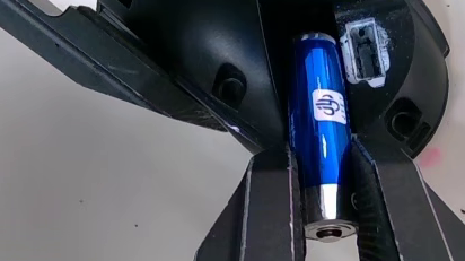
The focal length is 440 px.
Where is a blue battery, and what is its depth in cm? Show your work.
Position in the image: (316, 103)
Edge pixels: (315, 32), (324, 240)
Apparent size = sqrt((324 - 315)^2 + (240 - 32)^2) = 208 px
Physical size: about 4.7 cm
Distance from the camera = focal length * physical size / apparent size = 440 * 4.7 / 208 = 9.9 cm
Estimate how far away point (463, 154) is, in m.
0.115
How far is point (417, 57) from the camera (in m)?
0.103
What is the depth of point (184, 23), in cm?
10.8
